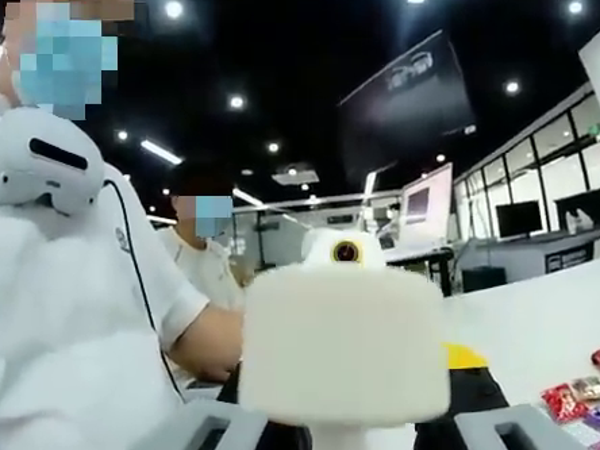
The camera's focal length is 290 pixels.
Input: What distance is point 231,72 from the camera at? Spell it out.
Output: Nine feet.
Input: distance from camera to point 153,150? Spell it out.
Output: Thirteen feet.
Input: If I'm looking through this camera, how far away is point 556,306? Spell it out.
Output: One foot.
